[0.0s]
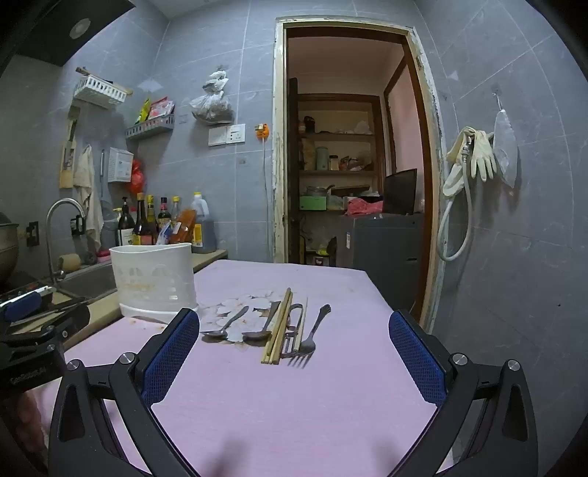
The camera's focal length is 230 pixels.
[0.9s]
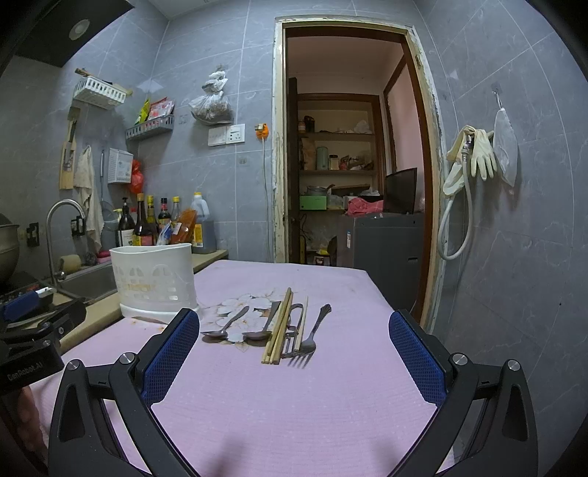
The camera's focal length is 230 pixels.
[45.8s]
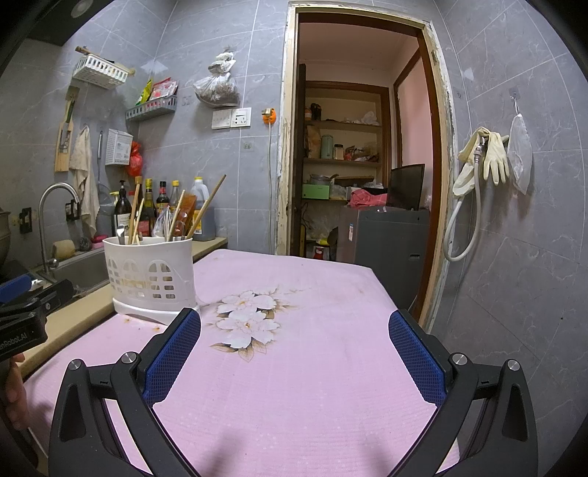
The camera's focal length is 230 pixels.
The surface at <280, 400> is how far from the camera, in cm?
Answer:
19
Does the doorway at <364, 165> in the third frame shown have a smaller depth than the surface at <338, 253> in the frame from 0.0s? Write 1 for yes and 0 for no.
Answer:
0
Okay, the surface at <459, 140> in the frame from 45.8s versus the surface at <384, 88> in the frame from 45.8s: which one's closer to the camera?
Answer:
surface at <459, 140> in the frame from 45.8s
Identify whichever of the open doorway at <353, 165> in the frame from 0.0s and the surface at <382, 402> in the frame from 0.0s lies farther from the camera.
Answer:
open doorway at <353, 165> in the frame from 0.0s
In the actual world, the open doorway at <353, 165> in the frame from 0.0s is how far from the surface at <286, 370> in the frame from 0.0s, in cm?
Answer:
214
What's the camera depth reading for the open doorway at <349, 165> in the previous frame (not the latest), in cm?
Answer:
206
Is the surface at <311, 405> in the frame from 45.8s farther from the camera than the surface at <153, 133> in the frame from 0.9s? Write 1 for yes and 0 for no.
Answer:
0
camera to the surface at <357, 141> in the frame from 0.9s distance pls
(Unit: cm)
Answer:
205
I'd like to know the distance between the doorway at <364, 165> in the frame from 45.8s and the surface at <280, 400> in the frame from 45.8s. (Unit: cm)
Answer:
215
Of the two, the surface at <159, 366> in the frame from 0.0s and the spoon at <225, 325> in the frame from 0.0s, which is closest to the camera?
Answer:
surface at <159, 366> in the frame from 0.0s
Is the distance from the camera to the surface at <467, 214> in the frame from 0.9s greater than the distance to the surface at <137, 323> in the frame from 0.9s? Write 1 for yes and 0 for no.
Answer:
1
